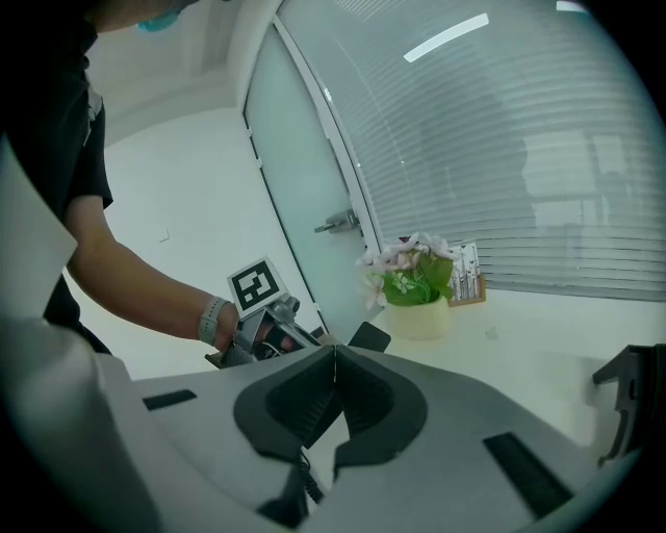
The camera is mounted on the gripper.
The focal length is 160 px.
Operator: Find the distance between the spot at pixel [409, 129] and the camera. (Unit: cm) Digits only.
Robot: 31.0
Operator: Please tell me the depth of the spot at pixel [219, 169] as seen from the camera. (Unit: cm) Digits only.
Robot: 99.4
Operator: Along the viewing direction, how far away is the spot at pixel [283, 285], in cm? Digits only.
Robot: 18.8
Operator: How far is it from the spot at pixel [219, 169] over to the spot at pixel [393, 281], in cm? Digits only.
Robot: 151.0
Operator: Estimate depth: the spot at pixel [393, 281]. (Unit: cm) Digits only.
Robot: 25.1
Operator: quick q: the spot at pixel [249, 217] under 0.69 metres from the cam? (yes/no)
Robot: no
